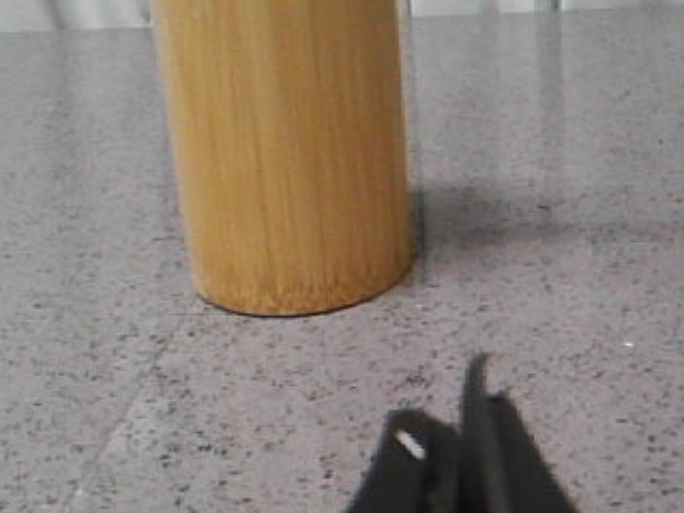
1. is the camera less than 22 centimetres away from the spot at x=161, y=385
Nope
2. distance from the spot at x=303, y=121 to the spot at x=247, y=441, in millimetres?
100 millimetres
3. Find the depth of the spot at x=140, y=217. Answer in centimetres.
45.7 centimetres
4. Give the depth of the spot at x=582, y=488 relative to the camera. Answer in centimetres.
26.4 centimetres
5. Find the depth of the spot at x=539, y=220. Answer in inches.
16.3 inches
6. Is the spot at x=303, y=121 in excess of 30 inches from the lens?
Nope
